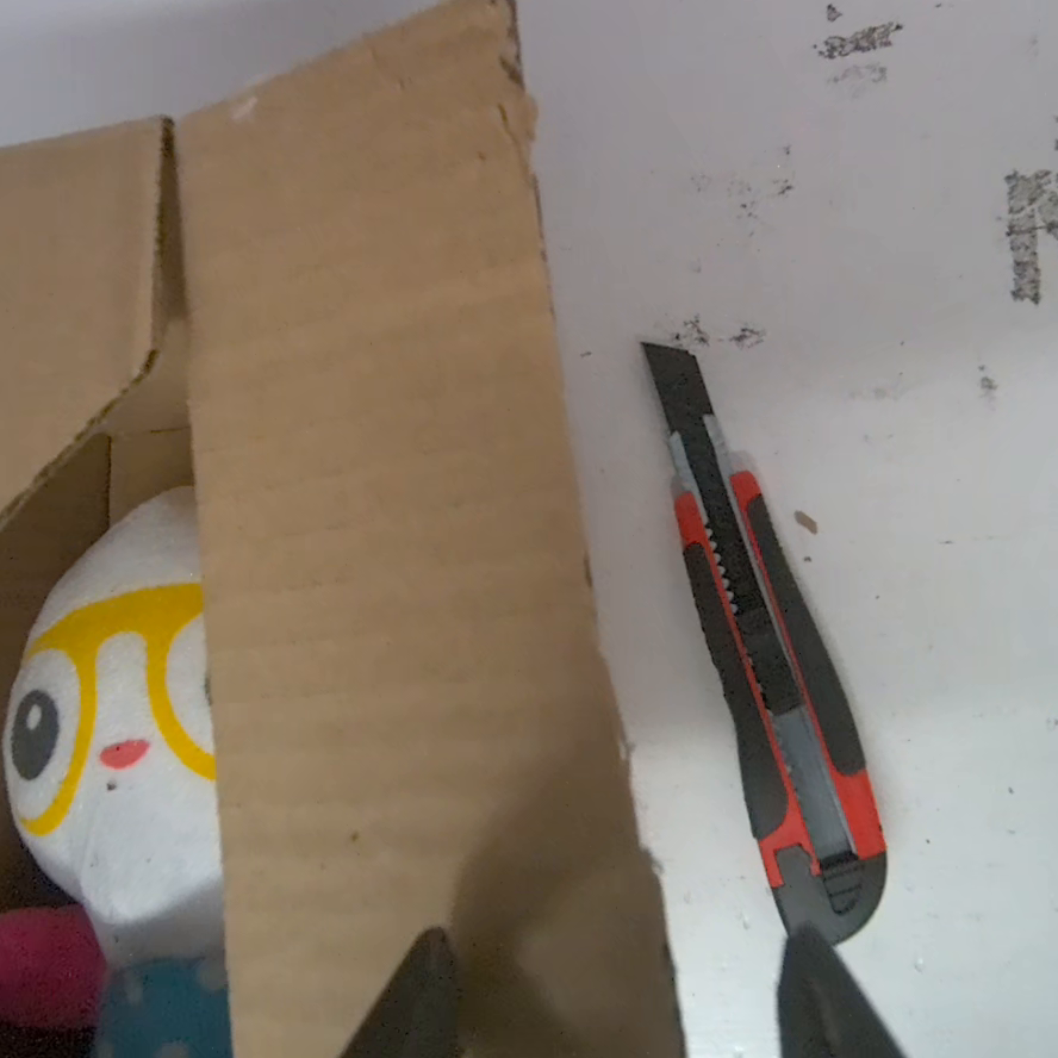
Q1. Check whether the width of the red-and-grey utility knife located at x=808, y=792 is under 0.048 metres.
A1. Yes.

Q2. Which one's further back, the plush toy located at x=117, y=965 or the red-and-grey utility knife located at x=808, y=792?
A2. That would be the red-and-grey utility knife.

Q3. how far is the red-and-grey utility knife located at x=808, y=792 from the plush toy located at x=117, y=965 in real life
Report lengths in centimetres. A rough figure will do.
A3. Just about 19 centimetres.

